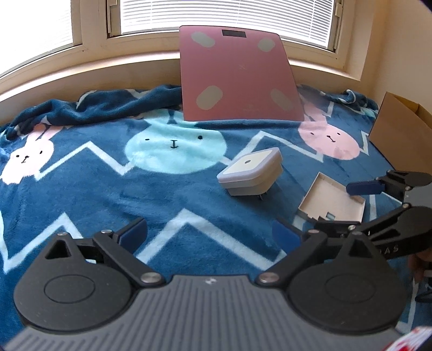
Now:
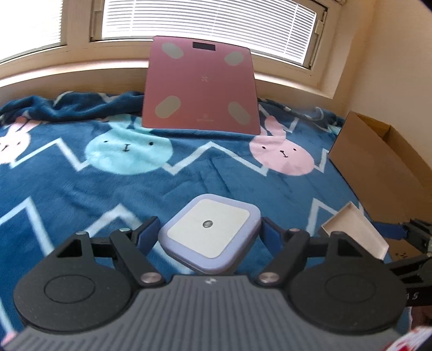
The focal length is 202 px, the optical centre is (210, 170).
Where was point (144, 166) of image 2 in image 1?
[200, 162]
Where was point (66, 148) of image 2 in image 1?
[101, 151]
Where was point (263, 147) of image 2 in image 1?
[312, 133]
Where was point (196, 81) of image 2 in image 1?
[233, 69]
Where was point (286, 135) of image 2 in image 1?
[326, 120]
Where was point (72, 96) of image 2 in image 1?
[97, 95]
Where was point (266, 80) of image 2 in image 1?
[297, 65]
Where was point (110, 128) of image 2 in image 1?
[148, 125]
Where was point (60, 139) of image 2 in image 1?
[91, 142]
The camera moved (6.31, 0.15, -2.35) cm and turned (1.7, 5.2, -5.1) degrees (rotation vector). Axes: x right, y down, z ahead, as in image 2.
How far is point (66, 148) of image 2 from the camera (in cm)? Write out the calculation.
Same point in image 1: (101, 151)
Lens distortion: too large to triangulate
Depth: about 29.3 cm
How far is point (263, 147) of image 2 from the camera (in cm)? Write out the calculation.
Same point in image 1: (312, 133)
Lens distortion: too large to triangulate
Depth: about 39.7 cm
